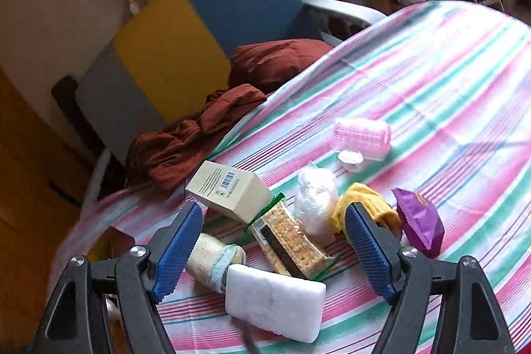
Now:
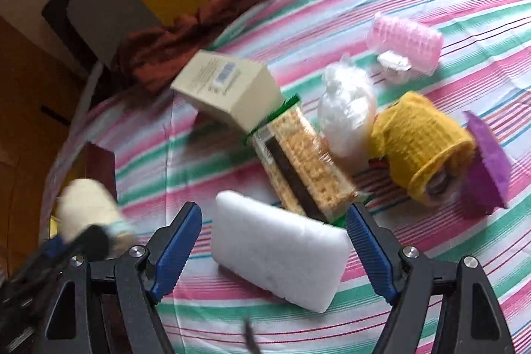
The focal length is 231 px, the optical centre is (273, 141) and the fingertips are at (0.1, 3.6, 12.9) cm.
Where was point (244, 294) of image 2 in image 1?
[252, 339]
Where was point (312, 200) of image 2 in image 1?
[296, 266]
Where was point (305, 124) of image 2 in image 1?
[288, 214]
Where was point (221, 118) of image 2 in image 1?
[226, 213]
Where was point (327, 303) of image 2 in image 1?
[314, 337]
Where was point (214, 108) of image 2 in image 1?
[221, 206]
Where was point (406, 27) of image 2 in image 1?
[359, 127]
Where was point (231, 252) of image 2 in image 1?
[239, 306]
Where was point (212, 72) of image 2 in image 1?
[217, 180]
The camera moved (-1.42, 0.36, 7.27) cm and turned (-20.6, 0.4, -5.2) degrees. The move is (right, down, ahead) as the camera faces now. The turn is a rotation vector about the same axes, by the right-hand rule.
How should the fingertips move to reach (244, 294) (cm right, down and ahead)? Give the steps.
In image 1: (252, 339)
Lens distortion: too large to triangulate
Depth ≈ 15.2 cm
Right of the camera ≈ -2.3 cm
Down from the camera ≈ 12.0 cm
From the fingertips = (right, down, depth) - fingertips = (-2.3, 12.0, 15.2) - (0.1, 3.6, 12.9) = (-2.4, 8.4, 2.3) cm
Between the fingers? no
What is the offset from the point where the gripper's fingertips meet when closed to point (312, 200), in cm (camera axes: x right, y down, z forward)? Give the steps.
In image 1: (296, 266)
Lens distortion: large, but it mostly cancels out here
Corrected for the turn = (296, 266) rotated by (20.6, -0.4, 5.2) degrees = (285, 174)
Parallax in x = 285 - 312 = -27 px
Pixels from centre = 285 - 273 = 12 px
Depth = (focal length * move right - pixels from centre * move ahead) / parallax = (231 * (-1.42) - 12 * 7.27) / (-27) = (-328.02 - 87.24) / (-27) = -415.26 / (-27) = 15.4 cm
Right of the camera ≈ 2.7 cm
Down from the camera ≈ 4.1 cm
From the fingertips = (right, down, depth) - fingertips = (2.7, 4.1, 15.4) - (0.1, 3.6, 12.9) = (2.6, 0.5, 2.5) cm
Between the fingers? no
